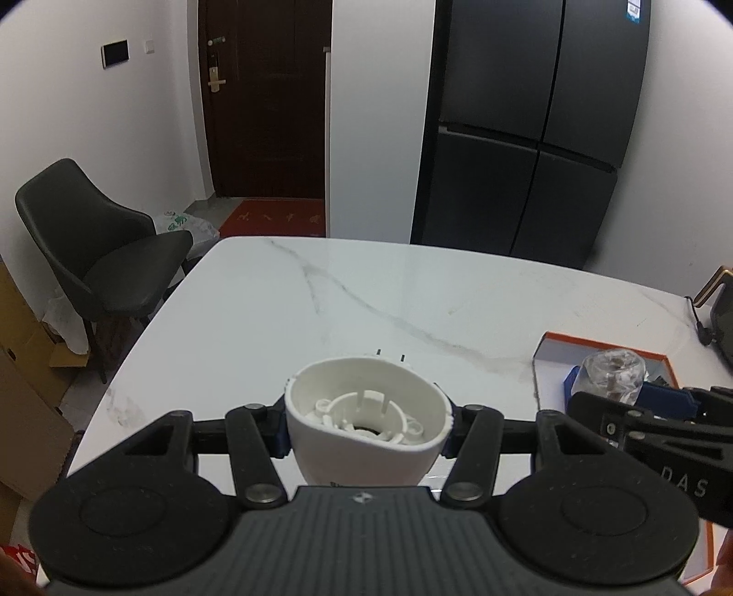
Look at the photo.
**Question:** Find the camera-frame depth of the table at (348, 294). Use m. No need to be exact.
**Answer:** 0.49

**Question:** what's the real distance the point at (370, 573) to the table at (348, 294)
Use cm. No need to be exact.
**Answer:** 45

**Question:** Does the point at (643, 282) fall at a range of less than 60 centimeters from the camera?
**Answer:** no

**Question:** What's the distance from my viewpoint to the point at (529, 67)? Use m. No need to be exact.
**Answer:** 0.87

